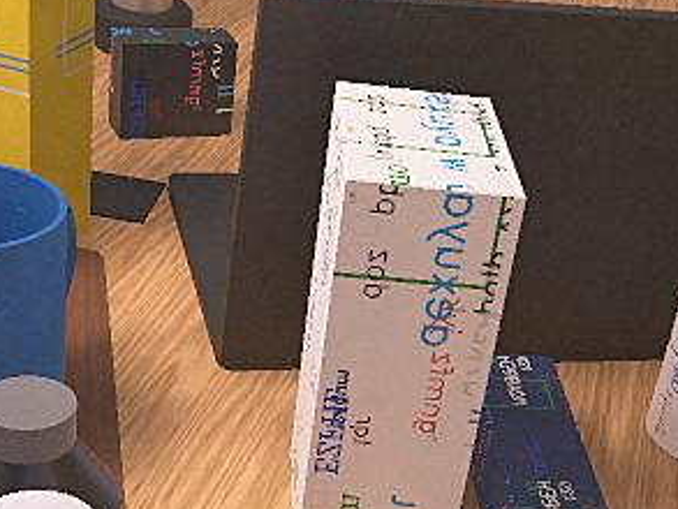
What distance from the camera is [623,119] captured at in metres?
0.635

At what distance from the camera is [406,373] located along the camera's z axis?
0.495 metres

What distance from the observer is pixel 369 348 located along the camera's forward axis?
0.489m

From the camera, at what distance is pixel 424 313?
48.3 cm

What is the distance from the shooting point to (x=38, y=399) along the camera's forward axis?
41.9cm

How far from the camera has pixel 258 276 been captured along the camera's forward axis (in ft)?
2.113

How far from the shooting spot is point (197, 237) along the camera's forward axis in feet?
2.556

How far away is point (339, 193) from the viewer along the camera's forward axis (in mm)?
481

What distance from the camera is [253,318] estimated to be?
658mm

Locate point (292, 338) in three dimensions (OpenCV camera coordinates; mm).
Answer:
(-23, 43, 672)

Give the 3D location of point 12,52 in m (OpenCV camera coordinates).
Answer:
(-0.162, -0.100, 0.678)
